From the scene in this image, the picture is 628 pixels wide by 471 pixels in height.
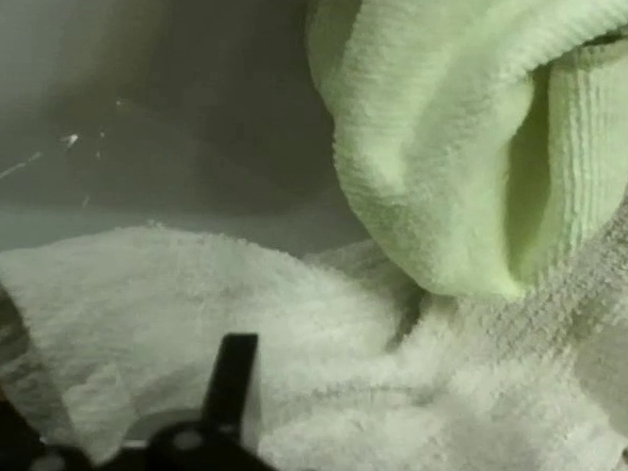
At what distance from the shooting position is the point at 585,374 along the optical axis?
0.219 metres

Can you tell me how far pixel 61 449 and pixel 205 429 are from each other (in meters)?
0.021

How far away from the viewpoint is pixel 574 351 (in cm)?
22.3

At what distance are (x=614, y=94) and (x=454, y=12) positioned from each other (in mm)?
47

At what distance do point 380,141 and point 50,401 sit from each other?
0.100 meters

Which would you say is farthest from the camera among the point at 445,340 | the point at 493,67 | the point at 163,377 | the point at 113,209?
the point at 113,209

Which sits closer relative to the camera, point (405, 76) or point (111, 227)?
point (405, 76)

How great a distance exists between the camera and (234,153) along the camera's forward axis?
10.83 inches

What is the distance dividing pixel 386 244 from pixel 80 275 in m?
0.076

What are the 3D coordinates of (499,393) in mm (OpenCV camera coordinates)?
(52, 45, 218)

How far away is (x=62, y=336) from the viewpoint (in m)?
0.183

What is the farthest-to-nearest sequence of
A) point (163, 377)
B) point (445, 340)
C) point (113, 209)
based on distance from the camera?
point (113, 209)
point (445, 340)
point (163, 377)

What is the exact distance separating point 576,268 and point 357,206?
0.257 ft

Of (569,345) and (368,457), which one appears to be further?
(569,345)

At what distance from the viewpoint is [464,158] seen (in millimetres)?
183

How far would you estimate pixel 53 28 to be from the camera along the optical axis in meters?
0.231

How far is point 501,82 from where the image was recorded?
6.73 inches

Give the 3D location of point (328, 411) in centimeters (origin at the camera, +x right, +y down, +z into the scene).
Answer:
(0.4, 4.6, 20.0)

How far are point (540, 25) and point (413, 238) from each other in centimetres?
5.7

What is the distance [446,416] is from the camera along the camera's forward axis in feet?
0.698

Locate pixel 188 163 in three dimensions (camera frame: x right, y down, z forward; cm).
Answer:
(-4.3, -2.5, 27.1)

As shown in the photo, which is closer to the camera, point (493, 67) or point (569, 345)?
point (493, 67)

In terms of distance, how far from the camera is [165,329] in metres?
0.194
